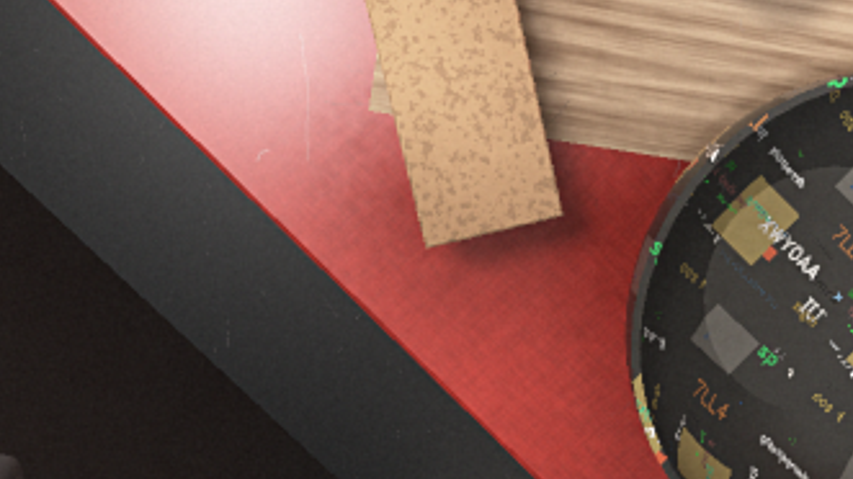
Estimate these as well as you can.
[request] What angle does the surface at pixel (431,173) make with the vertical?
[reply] roughly 90°
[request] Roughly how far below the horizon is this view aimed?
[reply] roughly 78°
